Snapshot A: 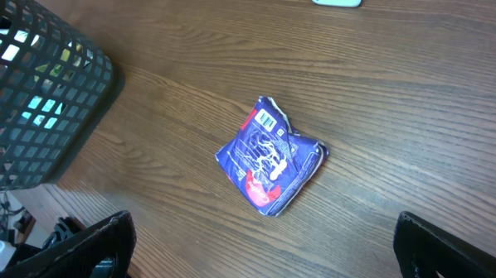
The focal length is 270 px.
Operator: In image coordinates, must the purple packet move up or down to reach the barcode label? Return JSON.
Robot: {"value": "up"}
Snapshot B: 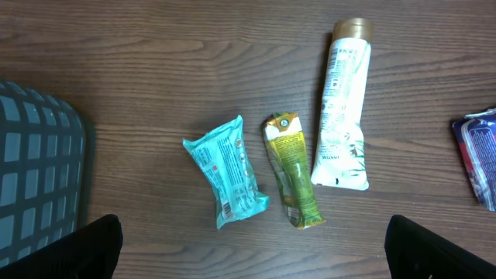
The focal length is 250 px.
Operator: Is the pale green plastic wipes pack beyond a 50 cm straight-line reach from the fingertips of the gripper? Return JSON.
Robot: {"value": false}
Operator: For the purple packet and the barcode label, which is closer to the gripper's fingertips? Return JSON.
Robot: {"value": "barcode label"}
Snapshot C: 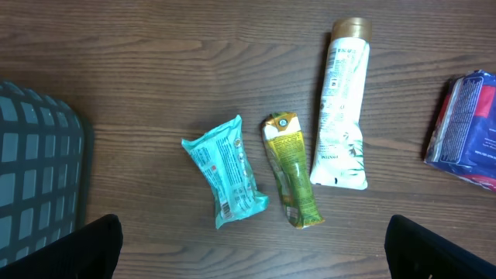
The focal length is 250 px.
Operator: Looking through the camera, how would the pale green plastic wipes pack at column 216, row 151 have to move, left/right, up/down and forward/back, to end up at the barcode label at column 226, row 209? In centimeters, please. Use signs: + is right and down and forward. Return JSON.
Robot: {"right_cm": 1.3, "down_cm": 7.4, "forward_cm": 0.3}
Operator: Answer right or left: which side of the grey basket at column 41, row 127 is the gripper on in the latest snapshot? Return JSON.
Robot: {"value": "right"}
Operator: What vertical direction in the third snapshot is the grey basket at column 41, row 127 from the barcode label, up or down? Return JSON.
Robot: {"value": "up"}
